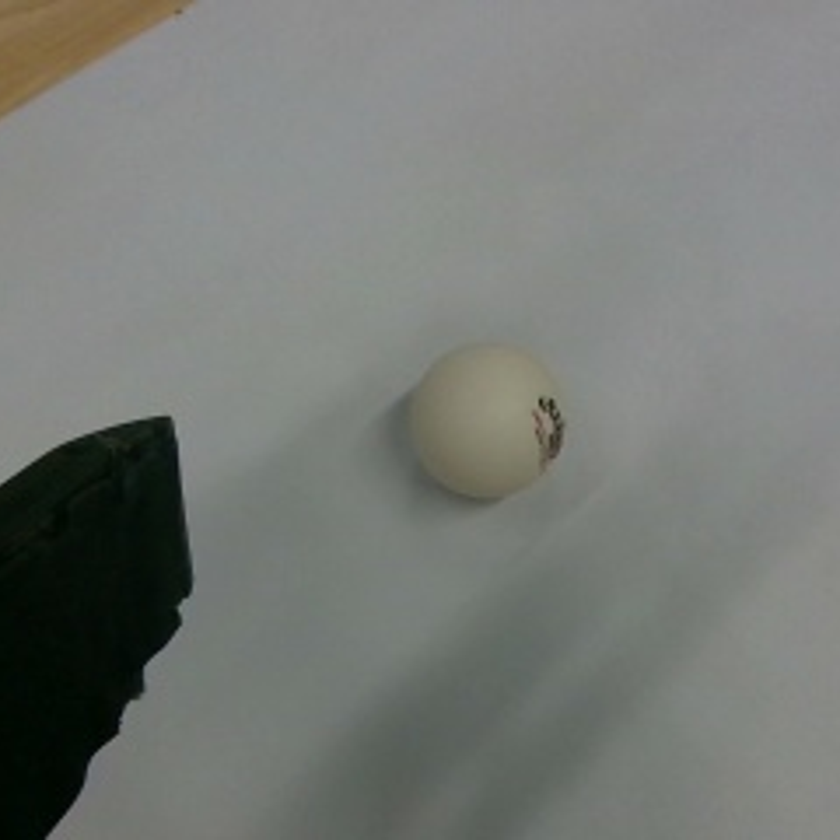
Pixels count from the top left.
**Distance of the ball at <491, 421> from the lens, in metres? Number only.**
0.180

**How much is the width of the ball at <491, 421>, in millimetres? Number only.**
39

